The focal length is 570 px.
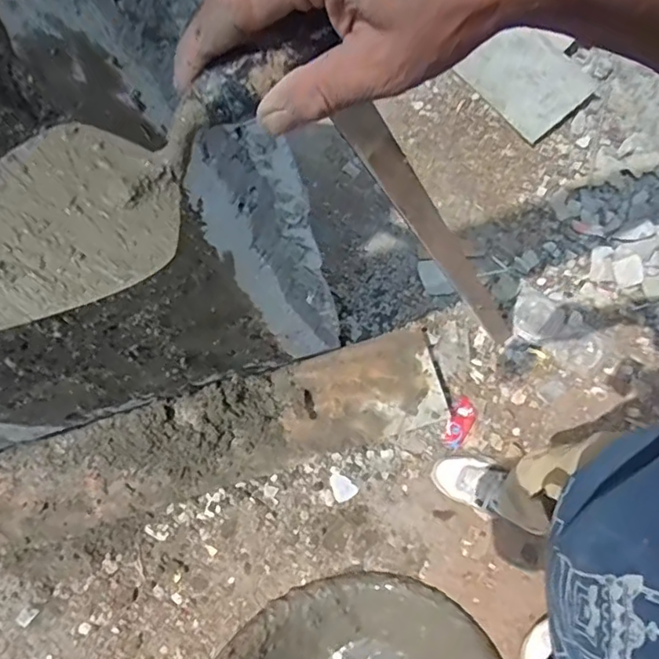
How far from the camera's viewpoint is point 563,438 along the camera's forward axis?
1.412 m

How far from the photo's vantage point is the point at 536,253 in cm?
154.8

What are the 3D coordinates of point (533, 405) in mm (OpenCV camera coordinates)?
(518, 193, 1439)

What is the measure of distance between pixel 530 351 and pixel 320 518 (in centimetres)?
68.9

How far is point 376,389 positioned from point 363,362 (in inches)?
3.08

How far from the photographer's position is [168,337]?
101.1 cm

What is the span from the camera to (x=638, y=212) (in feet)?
5.079

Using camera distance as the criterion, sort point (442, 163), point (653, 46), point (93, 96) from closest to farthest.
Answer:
point (653, 46)
point (93, 96)
point (442, 163)

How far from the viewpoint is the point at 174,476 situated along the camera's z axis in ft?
4.664

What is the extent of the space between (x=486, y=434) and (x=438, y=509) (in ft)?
0.728

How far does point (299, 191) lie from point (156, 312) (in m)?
0.323

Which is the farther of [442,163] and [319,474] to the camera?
[442,163]

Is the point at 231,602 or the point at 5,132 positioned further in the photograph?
the point at 231,602

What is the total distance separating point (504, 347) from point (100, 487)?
1104 mm

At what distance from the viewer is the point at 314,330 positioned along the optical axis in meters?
1.252

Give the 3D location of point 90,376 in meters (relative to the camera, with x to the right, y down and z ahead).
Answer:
(-0.459, 0.091, 1.087)

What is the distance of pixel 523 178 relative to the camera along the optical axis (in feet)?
5.252

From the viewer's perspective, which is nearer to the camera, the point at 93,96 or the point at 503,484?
the point at 93,96

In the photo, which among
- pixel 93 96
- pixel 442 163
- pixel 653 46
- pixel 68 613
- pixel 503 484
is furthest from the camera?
pixel 442 163

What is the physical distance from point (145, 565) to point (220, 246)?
0.993m

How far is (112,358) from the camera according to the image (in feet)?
3.364

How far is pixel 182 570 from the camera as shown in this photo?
1.385 meters

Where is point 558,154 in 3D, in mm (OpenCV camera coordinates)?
(659, -504, 1624)
